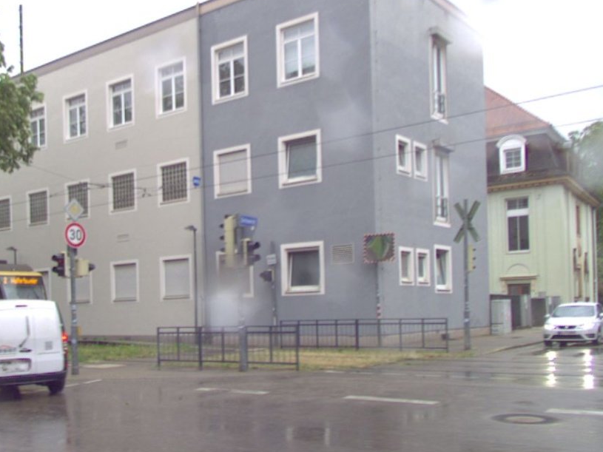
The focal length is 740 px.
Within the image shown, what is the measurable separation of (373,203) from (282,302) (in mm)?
4782

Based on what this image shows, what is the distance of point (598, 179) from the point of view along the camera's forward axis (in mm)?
85868

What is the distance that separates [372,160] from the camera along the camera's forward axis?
2550 cm

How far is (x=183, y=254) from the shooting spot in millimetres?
29558

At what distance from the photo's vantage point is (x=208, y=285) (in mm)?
28709

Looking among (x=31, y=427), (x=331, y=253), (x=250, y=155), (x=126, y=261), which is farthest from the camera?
(x=126, y=261)

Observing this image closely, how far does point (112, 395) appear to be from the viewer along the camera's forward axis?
506 inches

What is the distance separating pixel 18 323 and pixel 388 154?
16.7 meters

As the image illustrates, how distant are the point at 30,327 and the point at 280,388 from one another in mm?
4517

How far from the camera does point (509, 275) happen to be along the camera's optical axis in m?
52.5

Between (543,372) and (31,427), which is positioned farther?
(543,372)

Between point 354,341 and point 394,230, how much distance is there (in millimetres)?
3953

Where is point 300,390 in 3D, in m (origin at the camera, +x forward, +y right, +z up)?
(12.72, -0.01, -2.76)

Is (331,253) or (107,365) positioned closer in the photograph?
(107,365)

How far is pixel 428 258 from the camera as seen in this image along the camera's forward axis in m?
28.7

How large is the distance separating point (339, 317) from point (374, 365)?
8054mm

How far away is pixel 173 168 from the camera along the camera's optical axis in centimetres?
3025

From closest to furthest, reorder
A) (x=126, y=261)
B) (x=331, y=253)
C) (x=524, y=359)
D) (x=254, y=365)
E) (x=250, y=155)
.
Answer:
(x=254, y=365) → (x=524, y=359) → (x=331, y=253) → (x=250, y=155) → (x=126, y=261)

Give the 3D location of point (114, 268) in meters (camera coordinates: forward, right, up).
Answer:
(31.71, -8.21, -1.75)

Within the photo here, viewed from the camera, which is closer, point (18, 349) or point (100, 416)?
point (100, 416)

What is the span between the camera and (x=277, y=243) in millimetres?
27046

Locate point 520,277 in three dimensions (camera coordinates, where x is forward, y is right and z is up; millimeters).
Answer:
(51915, 14202, -3463)

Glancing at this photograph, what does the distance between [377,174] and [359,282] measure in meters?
3.55
